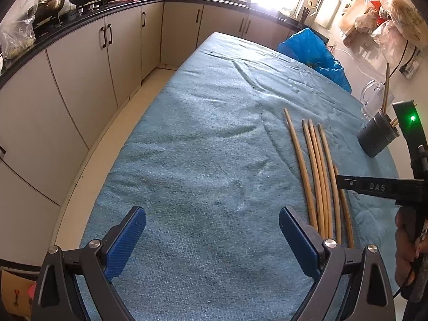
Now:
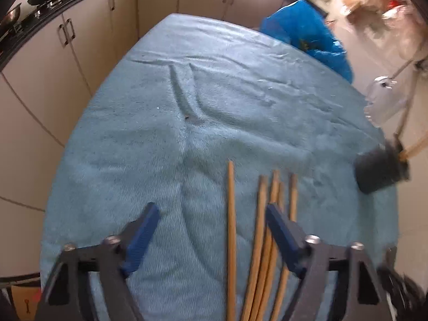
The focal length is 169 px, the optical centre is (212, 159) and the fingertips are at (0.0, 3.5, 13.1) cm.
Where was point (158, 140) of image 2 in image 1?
[240, 93]
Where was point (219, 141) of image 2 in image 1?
[275, 100]
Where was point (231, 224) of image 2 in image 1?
[295, 138]
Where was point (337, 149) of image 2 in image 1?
[343, 123]
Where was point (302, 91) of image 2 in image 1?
[314, 89]
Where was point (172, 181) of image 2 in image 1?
[255, 112]
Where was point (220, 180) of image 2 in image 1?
[281, 118]
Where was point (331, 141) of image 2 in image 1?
[338, 118]
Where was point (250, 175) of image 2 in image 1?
[297, 119]
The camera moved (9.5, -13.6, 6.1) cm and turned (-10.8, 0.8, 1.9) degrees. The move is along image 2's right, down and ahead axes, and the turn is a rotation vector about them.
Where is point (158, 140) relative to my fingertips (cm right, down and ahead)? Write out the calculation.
In image 1: (240, 93)
Lens distortion: too large to triangulate
Estimated depth ≈ 17.1 cm
Right of the camera ≈ -5.7 cm
Down from the camera ≈ -2.0 cm
From the fingertips = (right, down, depth) − fingertips = (-5.7, -2.0, 17.1) − (0.0, 3.5, 13.1) = (-5.7, -5.5, 4.0) cm
Is that point where the fingertips would close? no
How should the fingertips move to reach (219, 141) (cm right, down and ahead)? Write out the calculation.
In image 1: (275, 100)
Lens distortion: too large to triangulate
Estimated depth ≈ 18.6 cm
Right of the camera = (x − centre x) × depth / focal length = (219 − 212) × 18.6 / 169 = 0.8 cm
Down from the camera = (y − centre y) × depth / focal length = (141 − 159) × 18.6 / 169 = -2.0 cm
From the fingertips = (right, down, depth) − fingertips = (0.8, -2.0, 18.6) − (0.0, 3.5, 13.1) = (0.8, -5.5, 5.5) cm
Is that point where the fingertips would close? no
